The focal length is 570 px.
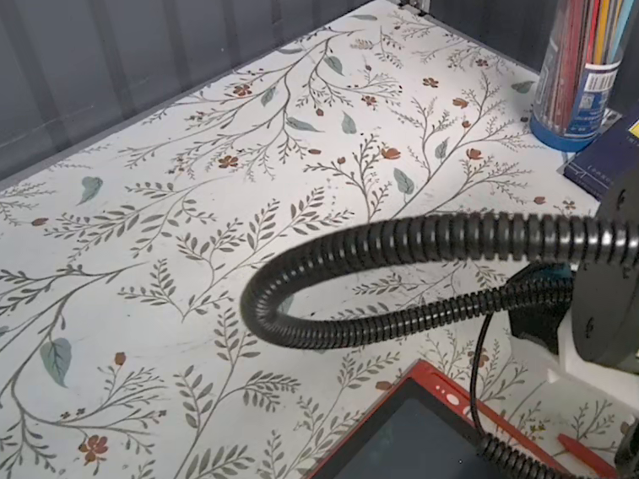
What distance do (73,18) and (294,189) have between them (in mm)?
188

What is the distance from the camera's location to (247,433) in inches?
13.28

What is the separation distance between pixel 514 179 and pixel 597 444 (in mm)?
232

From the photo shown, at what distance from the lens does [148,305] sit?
1.308 ft

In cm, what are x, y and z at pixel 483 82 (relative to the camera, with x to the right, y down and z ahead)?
(16.8, -15.3, 57.0)

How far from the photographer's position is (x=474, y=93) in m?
0.55

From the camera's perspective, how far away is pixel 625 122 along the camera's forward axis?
49.1cm

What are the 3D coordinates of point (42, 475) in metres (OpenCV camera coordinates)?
(-0.127, 0.109, 0.332)

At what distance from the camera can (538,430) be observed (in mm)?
320

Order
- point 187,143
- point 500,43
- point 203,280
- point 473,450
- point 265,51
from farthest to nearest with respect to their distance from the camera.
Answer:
1. point 500,43
2. point 265,51
3. point 187,143
4. point 203,280
5. point 473,450

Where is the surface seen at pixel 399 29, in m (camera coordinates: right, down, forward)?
(0.091, -0.217, 0.633)

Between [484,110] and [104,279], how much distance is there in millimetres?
342

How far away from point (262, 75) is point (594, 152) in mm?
313

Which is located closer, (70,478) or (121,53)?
(70,478)

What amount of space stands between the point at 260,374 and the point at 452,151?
0.820 ft

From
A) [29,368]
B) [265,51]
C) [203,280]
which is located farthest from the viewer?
[265,51]

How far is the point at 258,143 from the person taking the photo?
0.50 m

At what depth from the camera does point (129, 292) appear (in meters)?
0.41

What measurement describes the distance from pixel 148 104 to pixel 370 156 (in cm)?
20.0

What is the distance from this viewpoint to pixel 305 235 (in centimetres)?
43.4

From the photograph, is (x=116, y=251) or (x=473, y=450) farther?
(x=116, y=251)

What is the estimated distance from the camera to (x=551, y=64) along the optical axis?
463 millimetres

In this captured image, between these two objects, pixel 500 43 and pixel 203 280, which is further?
pixel 500 43
